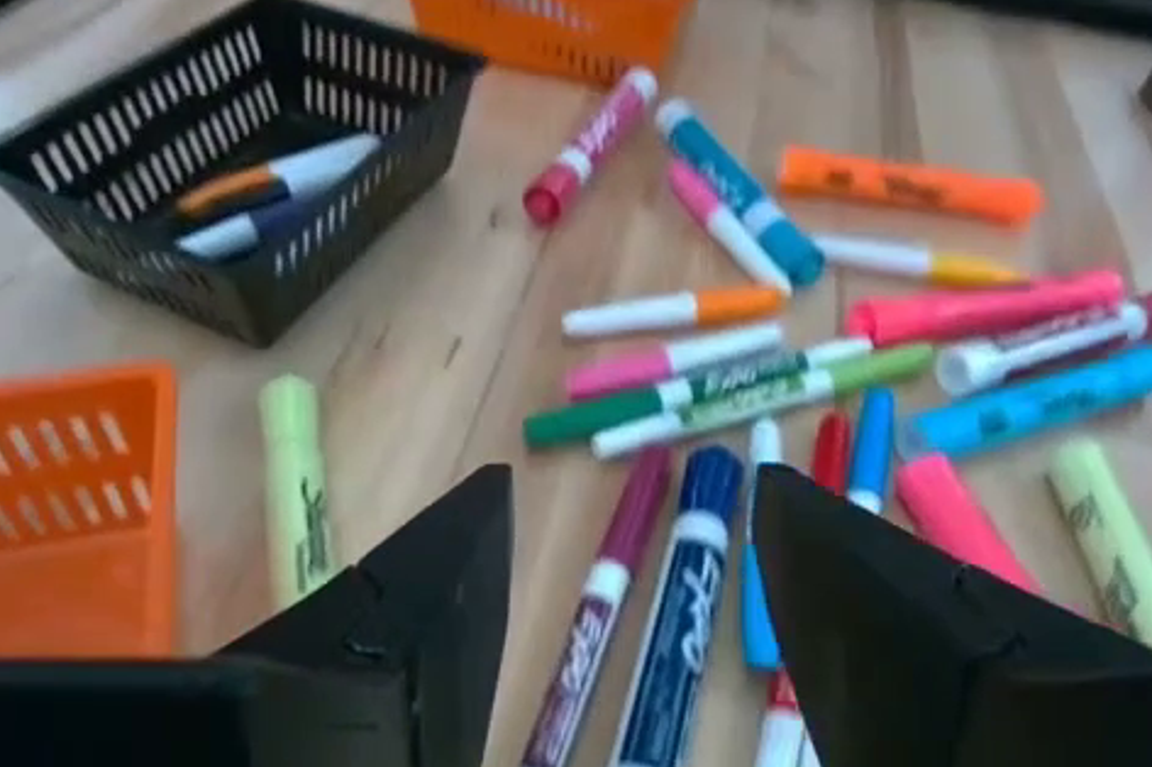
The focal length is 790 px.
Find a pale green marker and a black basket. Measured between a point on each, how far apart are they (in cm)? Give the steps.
Pale green marker: at (1143, 614), depth ≈ 22.2 cm
Black basket: at (294, 76), depth ≈ 35.9 cm
Offset across the image ≈ 35.2 cm
Depth offset = 35.9 - 22.2 = 13.7 cm
Distance = √(offset across the image² + depth offset²) = √(35.2² + 13.7²) = 37.8 cm
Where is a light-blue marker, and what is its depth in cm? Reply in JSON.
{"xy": [694, 142], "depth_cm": 36.2}
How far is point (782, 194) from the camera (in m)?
0.365
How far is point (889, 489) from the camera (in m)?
0.259
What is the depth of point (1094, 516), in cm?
24.4
